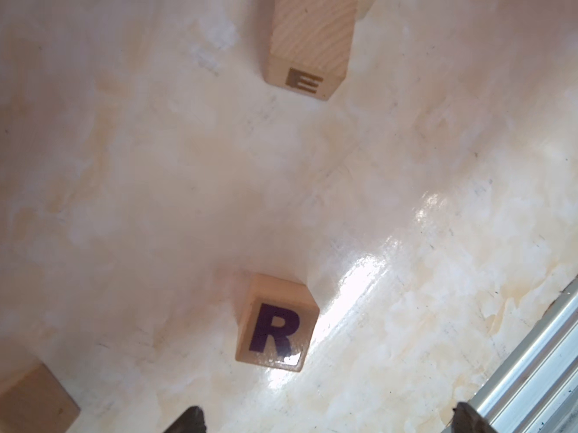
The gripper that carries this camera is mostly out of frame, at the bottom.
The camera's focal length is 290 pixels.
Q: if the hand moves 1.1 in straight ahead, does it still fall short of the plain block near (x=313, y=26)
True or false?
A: true
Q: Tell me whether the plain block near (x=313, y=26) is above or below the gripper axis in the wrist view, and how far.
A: 4.3 in up
